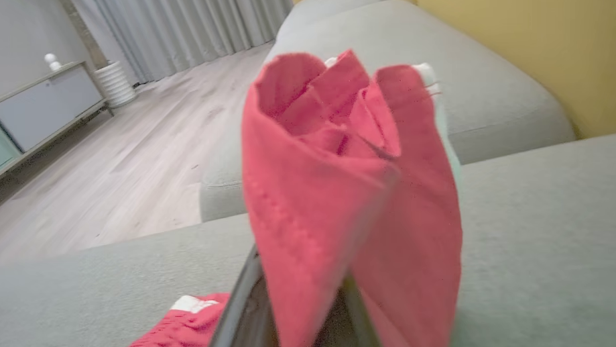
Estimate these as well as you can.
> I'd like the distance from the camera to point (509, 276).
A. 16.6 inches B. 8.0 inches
B
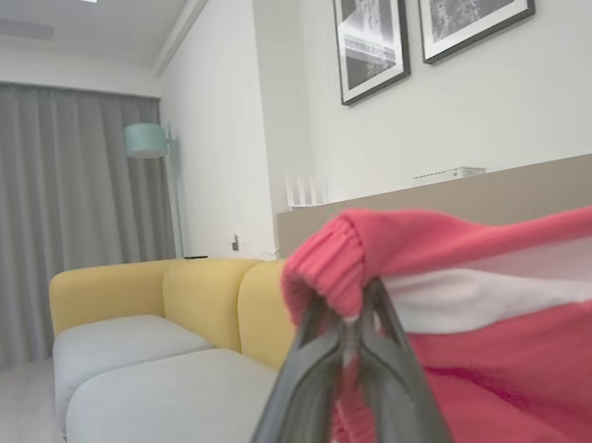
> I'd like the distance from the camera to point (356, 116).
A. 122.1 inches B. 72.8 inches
B
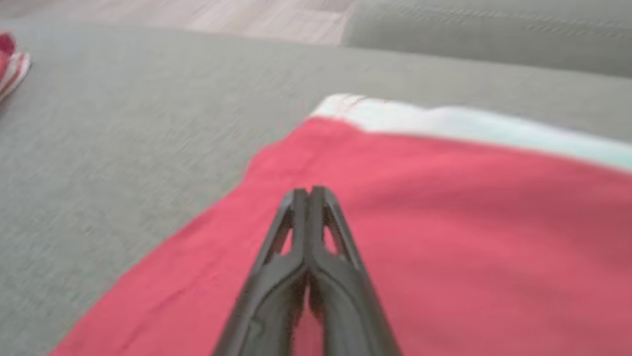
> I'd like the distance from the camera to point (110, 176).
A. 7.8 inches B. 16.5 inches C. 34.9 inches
A
